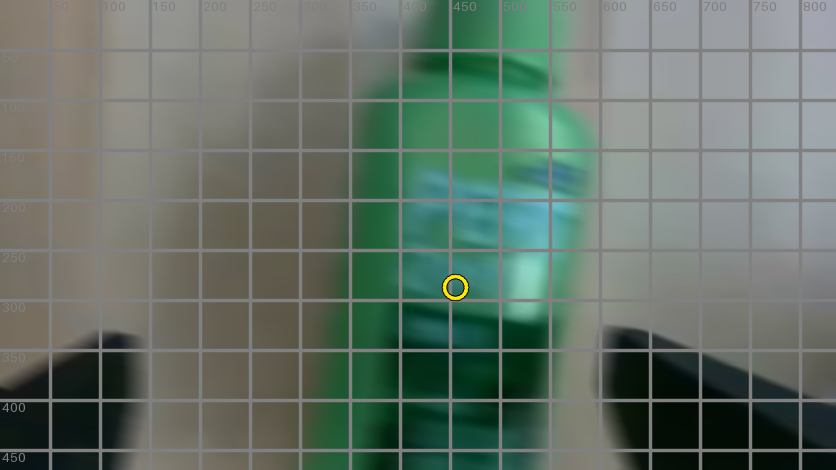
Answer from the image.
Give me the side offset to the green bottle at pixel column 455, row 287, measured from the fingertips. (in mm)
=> 9 millimeters to the right.
